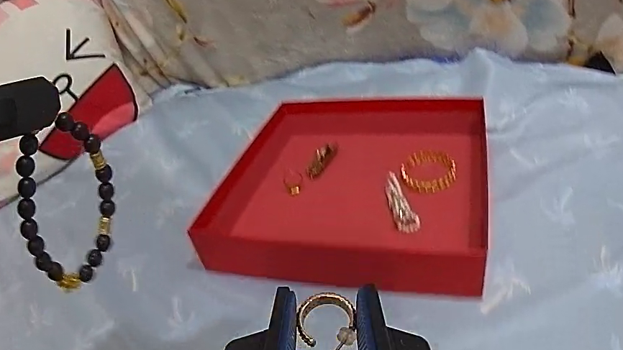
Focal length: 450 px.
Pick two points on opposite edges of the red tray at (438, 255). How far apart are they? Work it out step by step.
Physical span: about 25.5 cm
Edge pixels: (218, 187), (488, 198)
Span in the image = sqrt((488 - 218)^2 + (198 - 187)^2) = 270 px
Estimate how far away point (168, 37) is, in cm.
69.0
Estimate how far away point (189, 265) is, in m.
0.40
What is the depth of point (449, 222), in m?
0.39
